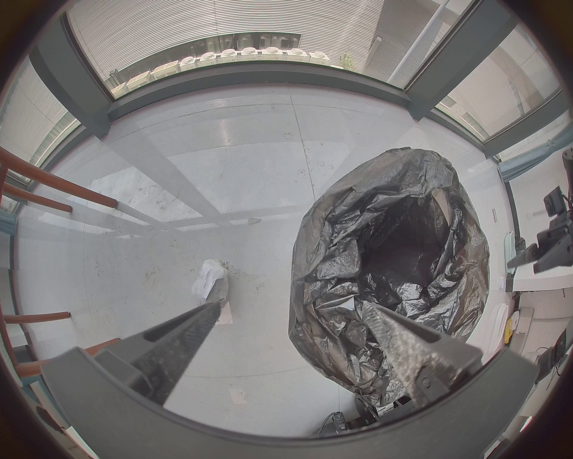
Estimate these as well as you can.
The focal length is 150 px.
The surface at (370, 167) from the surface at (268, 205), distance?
10.7in.
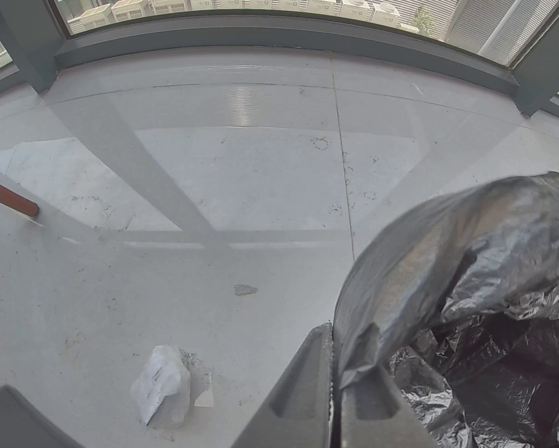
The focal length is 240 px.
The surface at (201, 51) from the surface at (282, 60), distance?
7.7in.
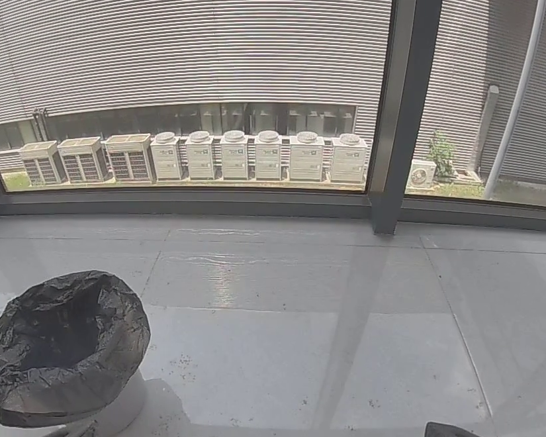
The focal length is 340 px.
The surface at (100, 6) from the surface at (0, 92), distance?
18.9in.
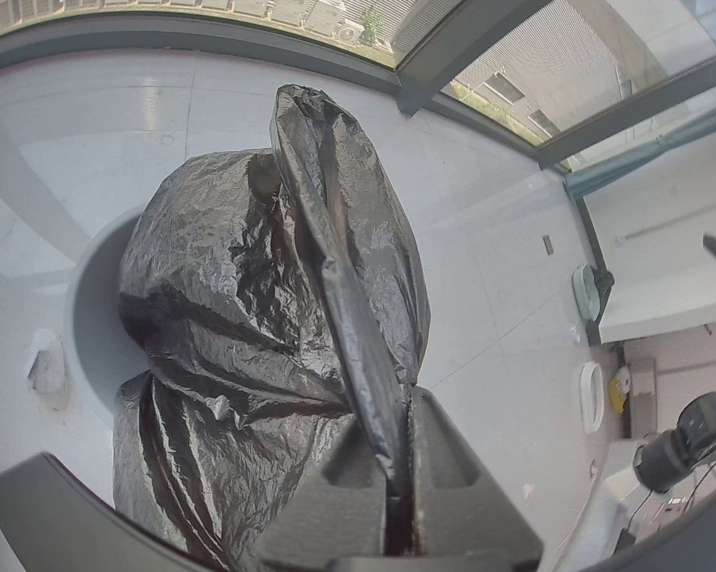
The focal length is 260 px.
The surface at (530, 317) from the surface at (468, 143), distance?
32.0in.
